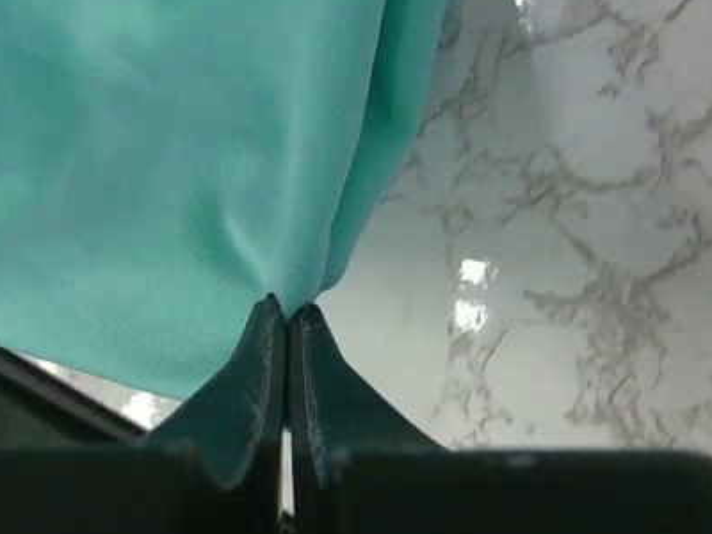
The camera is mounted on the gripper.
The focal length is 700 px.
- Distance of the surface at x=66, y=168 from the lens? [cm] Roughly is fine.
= 19
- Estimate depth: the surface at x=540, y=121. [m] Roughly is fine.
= 0.17
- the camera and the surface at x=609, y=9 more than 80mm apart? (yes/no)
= Yes.
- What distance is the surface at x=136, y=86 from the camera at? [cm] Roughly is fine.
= 19
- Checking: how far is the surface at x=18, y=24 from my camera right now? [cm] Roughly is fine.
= 21
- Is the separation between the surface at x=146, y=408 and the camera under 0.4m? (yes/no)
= Yes.
